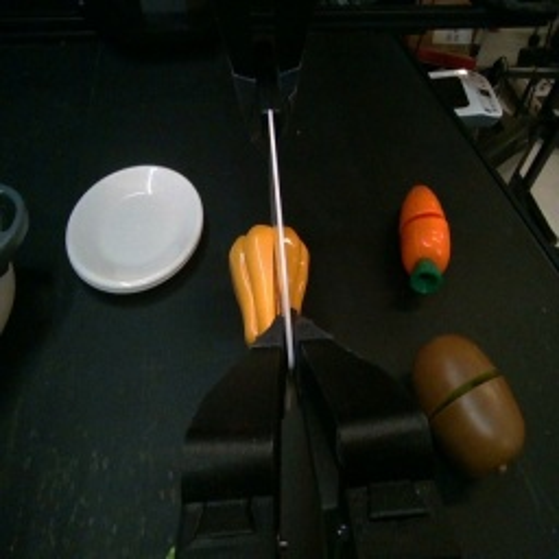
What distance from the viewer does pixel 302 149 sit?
1.172ft

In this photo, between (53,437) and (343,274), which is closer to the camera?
(53,437)

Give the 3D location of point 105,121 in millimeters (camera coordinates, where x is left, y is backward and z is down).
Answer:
(183, -356, -127)

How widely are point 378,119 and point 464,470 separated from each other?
0.297 metres

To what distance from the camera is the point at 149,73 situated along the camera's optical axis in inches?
15.94

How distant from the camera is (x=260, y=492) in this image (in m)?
0.070

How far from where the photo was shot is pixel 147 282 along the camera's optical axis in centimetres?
25.3

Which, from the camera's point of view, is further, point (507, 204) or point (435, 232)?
point (507, 204)

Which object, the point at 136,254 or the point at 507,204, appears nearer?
the point at 136,254

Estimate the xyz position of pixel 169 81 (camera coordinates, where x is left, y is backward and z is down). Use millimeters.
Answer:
(130, -398, -176)

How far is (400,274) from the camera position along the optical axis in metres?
0.289

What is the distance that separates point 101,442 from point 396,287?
230 millimetres

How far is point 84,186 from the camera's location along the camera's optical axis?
0.310 meters

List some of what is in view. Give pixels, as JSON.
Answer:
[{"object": "squash", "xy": [269, 280]}]

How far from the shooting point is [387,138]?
0.377 meters

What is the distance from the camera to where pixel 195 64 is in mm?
420

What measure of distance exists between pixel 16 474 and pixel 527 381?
343mm

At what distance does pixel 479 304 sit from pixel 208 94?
322 millimetres
